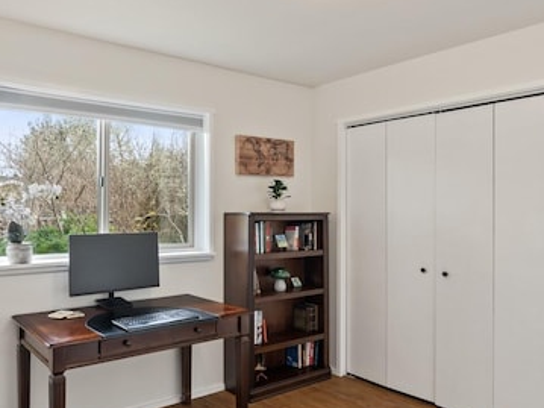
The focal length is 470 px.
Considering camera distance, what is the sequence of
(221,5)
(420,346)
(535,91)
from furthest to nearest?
(420,346) → (535,91) → (221,5)

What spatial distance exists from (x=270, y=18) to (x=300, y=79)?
1318 millimetres

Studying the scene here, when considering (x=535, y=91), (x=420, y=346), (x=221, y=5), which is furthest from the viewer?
(x=420, y=346)

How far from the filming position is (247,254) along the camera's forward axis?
341cm

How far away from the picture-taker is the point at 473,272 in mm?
3328

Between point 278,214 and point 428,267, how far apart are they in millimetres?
1107

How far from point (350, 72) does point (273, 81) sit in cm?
61

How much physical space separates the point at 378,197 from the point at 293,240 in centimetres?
73

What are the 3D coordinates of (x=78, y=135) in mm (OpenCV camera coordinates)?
(-1255, -444, 2875)

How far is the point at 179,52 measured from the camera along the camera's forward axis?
3.15m

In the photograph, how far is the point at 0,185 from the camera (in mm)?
2550

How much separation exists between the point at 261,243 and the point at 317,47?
144cm

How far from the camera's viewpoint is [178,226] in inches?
136

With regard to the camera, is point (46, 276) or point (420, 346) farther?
point (420, 346)

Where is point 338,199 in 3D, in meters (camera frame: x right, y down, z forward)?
(0.53, -0.04, 4.06)

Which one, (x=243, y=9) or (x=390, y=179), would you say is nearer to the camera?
(x=243, y=9)

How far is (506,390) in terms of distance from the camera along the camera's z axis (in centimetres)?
319

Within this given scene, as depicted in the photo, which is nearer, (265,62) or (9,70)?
(9,70)

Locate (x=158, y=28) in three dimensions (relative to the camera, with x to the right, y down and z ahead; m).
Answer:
(-0.68, -1.05, 2.70)

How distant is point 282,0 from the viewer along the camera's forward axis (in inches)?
96.9

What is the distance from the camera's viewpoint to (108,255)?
2701mm

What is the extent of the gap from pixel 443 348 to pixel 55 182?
283 cm

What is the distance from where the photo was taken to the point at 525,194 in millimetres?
3107
